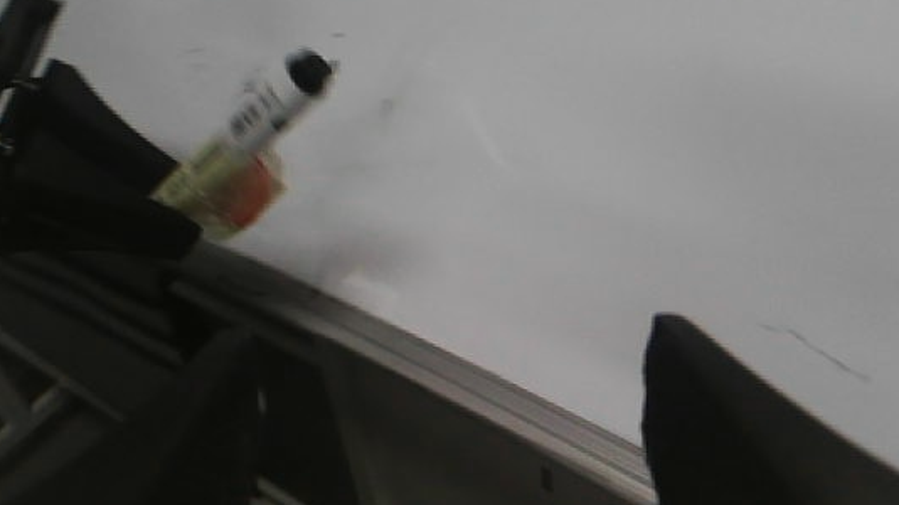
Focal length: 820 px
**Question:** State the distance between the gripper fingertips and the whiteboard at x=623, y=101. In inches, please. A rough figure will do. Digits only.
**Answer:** 9

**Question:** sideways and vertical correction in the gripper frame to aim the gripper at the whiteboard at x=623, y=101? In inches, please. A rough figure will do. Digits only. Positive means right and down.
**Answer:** 3, 1

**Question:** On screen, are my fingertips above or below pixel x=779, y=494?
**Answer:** above

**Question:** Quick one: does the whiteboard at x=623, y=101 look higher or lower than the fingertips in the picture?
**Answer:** higher

